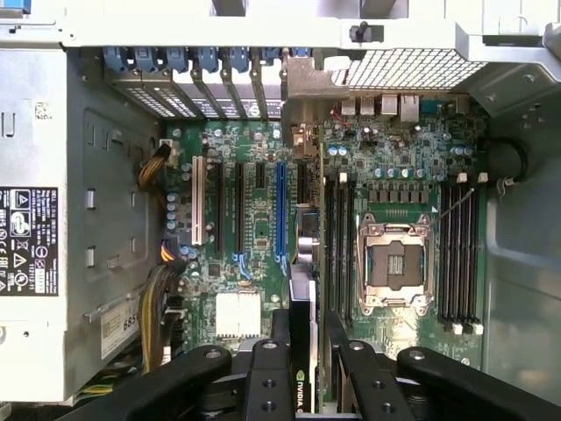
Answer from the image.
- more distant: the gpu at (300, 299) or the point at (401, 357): gpu at (300, 299)
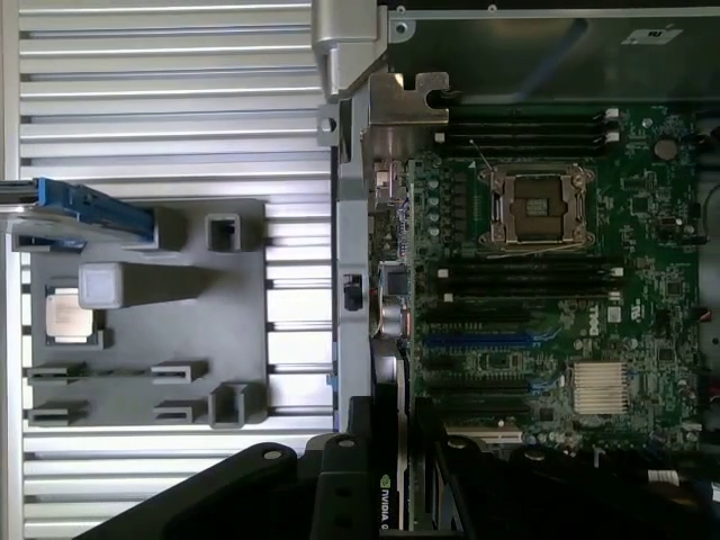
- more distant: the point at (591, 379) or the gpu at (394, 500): point at (591, 379)
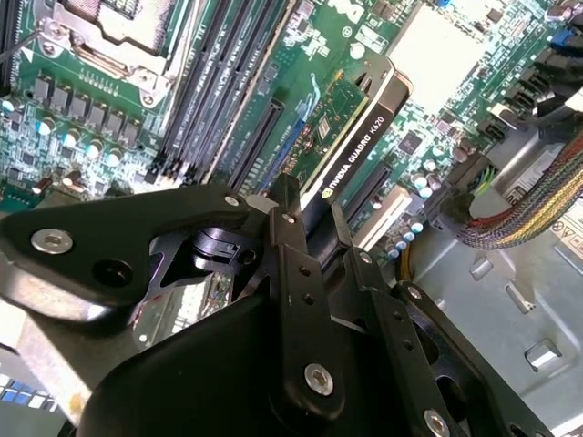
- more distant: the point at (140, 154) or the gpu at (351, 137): point at (140, 154)
